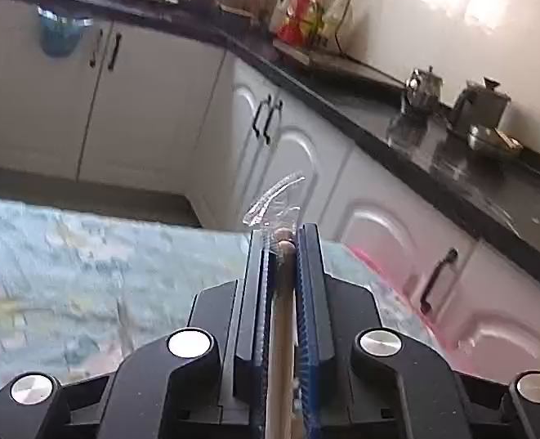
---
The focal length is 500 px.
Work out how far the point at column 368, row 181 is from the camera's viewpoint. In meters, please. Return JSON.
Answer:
{"result_m": 1.010}
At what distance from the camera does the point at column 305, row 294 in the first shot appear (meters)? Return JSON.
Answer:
{"result_m": 0.099}
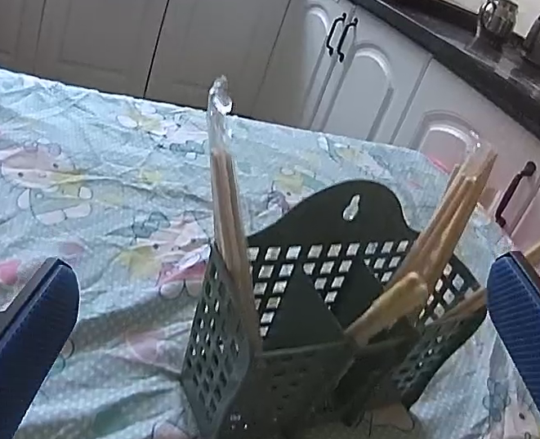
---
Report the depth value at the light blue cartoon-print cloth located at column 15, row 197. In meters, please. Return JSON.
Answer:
{"result_m": 0.418}
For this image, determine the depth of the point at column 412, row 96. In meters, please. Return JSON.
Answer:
{"result_m": 1.024}
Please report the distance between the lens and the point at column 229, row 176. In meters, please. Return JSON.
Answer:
{"result_m": 0.238}
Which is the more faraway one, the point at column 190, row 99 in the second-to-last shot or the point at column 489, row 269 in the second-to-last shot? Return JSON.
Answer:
{"result": "point at column 190, row 99 in the second-to-last shot"}
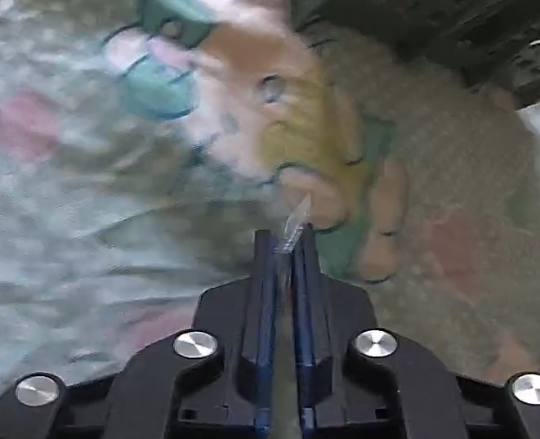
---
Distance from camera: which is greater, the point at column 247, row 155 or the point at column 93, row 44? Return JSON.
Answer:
{"result": "point at column 247, row 155"}
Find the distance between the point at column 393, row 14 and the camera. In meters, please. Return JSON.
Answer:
{"result_m": 0.178}
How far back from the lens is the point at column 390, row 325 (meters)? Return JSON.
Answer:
{"result_m": 0.156}
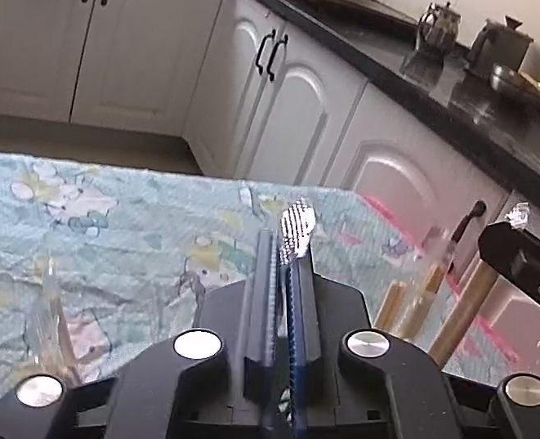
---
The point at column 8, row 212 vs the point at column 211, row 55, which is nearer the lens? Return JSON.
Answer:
{"result": "point at column 8, row 212"}
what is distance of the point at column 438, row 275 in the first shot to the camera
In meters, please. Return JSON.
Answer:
{"result_m": 0.812}
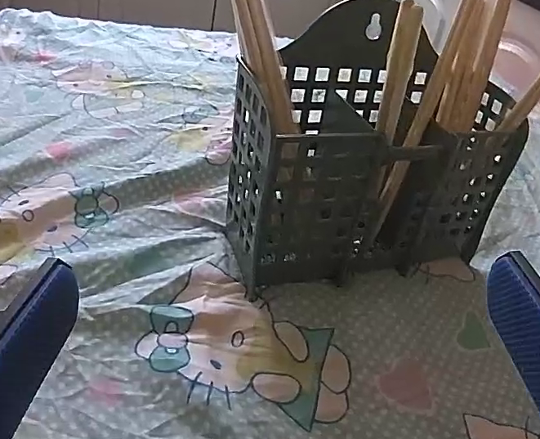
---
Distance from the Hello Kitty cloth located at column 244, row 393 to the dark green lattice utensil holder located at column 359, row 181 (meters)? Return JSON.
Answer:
{"result_m": 0.128}
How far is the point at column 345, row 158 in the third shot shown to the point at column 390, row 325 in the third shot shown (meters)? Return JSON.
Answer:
{"result_m": 0.057}
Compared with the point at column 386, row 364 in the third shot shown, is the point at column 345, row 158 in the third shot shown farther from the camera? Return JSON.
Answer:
{"result": true}
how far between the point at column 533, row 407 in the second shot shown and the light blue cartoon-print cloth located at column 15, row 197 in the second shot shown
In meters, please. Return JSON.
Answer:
{"result_m": 0.512}
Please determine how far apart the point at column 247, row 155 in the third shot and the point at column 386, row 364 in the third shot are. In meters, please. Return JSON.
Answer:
{"result_m": 0.080}
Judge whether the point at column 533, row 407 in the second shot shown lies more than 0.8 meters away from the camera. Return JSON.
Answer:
{"result": false}
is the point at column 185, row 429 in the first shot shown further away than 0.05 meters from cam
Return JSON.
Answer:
{"result": true}
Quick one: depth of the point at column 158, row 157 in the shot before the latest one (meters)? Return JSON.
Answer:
{"result_m": 1.693}
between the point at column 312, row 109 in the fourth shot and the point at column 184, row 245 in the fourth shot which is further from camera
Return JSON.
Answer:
{"result": "point at column 312, row 109 in the fourth shot"}
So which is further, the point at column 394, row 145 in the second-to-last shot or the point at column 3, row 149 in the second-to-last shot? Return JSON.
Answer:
{"result": "point at column 3, row 149 in the second-to-last shot"}
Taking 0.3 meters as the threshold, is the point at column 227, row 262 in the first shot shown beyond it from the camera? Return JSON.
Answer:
{"result": true}
